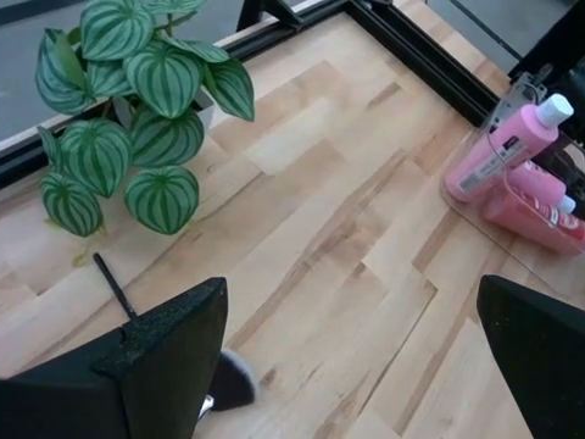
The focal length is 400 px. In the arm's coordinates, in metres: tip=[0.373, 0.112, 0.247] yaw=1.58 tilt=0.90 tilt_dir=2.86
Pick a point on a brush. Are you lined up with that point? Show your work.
Brush: at (113, 287)
Going straight down, the gripper lands at: (226, 387)
Gap right in the image: about -0.100 m
Gap up in the image: about 0.075 m
Image right, in the arm's axes = (cos(yaw), sin(yaw)) = (cos(1.58), sin(1.58)) = (-0.009, 1.000)
Image up, in the arm's axes = (-sin(yaw), cos(yaw)) = (-1.000, -0.009)
Move = gap right * image right + gap up * image up = -0.100 * (-0.009, 1.000) + 0.075 * (-1.000, -0.009) = (-0.074, -0.101) m
Goal = tip + move = (0.373, 0.112) + (-0.074, -0.101) = (0.299, 0.011) m
Distance to move = sqrt((-0.074)^2 + (-0.101)^2) = 0.125 m
Lined up (within 0.02 m)? 0.125 >= 0.02, so no
